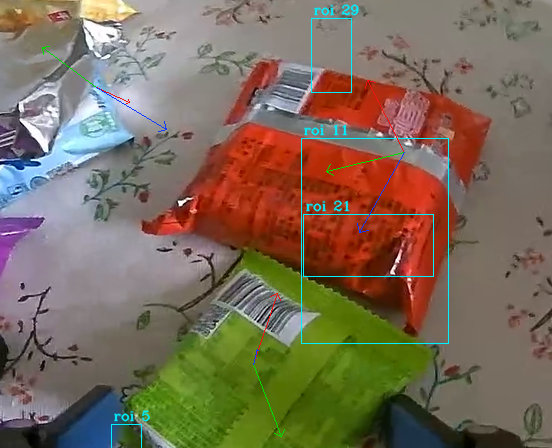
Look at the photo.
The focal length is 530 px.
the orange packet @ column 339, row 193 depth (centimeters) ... 16.8
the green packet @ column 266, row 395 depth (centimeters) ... 14.8
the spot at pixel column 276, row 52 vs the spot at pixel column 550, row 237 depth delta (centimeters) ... 6.8
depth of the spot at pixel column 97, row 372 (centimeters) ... 16.9
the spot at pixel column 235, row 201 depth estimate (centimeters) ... 17.2
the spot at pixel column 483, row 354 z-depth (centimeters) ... 16.3
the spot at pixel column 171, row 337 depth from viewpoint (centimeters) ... 17.4
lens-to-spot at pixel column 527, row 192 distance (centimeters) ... 19.4
